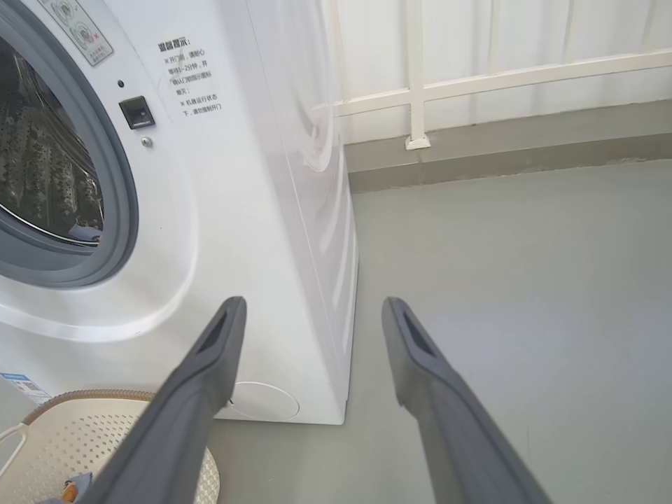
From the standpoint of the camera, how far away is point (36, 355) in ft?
1.474

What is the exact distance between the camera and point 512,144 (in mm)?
965

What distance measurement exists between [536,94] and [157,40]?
1137 mm

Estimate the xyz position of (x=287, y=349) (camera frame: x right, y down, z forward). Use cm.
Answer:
(-5.4, 10.9, 38.1)

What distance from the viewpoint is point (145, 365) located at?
432 millimetres

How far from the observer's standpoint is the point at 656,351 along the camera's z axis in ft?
1.677

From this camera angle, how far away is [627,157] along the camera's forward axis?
2.994ft

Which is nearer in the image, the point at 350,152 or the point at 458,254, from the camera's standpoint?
the point at 458,254

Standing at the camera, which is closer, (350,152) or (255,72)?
(255,72)

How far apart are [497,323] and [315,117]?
447mm

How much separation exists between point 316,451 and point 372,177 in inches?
28.87

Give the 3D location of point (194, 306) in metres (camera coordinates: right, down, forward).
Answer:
(-0.148, 0.057, 0.347)

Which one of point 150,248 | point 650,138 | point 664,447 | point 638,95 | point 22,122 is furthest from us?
point 638,95

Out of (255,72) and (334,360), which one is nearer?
(255,72)

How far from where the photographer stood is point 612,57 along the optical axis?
916mm

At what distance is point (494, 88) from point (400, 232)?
1.608 feet

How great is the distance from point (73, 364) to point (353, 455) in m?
0.413

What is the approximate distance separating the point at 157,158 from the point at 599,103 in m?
1.251

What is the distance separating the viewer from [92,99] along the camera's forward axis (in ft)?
0.793

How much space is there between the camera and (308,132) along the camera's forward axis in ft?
1.202

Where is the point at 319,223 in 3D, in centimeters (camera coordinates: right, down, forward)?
(-1.9, -3.3, 39.7)

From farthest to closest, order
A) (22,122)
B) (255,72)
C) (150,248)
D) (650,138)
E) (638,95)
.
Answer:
(638,95) → (650,138) → (22,122) → (150,248) → (255,72)

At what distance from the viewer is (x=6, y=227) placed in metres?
0.400
